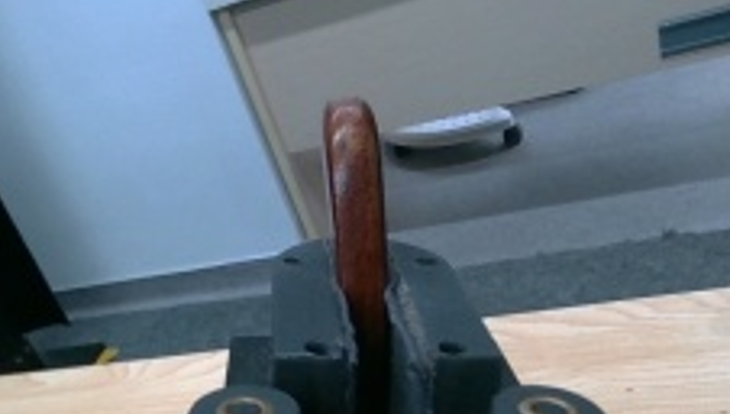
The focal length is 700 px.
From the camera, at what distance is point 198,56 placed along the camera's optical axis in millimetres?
1504

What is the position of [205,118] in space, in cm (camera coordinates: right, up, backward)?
(-36.4, 19.9, -157.3)

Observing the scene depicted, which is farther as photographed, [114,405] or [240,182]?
[240,182]

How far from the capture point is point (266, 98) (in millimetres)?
1533

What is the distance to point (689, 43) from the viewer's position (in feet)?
4.355

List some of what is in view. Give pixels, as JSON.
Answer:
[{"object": "dark red wooden spoon", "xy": [353, 211]}]

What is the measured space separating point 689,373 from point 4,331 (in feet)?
5.187

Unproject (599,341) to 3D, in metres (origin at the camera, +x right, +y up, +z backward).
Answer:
(0.128, -0.075, -0.398)

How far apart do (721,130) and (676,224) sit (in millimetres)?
382

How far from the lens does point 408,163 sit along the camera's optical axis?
6.845 ft

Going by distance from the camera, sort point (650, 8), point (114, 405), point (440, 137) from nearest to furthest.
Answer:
1. point (114, 405)
2. point (650, 8)
3. point (440, 137)

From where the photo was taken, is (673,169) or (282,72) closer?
(282,72)

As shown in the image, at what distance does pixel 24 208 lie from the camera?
177.6cm

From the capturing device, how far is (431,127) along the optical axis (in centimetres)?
199.3

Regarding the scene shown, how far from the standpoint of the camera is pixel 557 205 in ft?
5.417

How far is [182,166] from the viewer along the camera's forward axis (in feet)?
5.392

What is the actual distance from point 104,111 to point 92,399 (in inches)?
48.68

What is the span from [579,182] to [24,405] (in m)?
1.431
